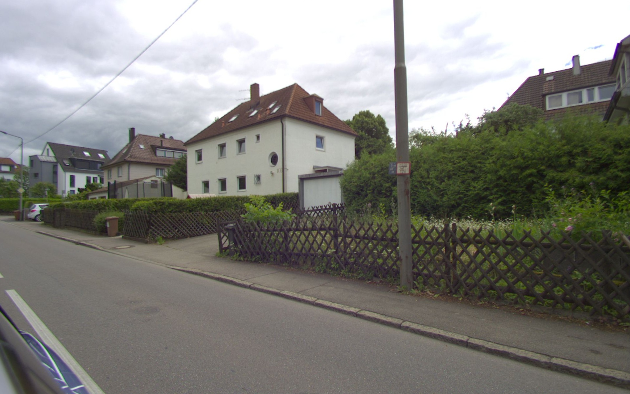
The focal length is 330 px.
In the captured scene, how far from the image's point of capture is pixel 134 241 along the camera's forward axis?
43.4 feet

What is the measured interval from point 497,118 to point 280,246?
14771 millimetres

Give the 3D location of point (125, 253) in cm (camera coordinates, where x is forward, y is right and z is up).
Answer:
(1056, -594, -181)

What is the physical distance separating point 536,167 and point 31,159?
8178cm

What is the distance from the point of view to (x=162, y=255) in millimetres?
10100

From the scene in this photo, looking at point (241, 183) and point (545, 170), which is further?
point (241, 183)

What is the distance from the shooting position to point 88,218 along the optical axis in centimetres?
1778

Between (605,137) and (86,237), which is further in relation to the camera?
(86,237)

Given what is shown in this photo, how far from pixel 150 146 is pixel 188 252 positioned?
40201 mm

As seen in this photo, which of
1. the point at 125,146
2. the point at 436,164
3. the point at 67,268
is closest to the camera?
the point at 67,268

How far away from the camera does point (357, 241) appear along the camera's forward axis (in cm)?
615

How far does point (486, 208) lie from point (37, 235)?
21499 millimetres

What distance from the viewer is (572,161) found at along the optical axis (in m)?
7.42

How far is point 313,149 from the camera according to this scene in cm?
2425

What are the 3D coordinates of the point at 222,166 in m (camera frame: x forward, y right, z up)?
(26.97, -7.24, 2.37)

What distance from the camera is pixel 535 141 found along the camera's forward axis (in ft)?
27.1

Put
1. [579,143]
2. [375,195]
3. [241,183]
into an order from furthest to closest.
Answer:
[241,183] > [375,195] > [579,143]

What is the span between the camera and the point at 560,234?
5174 millimetres

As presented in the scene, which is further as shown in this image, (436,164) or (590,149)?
(436,164)

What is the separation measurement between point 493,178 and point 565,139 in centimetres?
166

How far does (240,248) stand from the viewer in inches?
332

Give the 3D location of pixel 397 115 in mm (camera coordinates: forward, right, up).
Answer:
(5429, 1448, 1302)

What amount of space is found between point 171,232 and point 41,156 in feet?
244
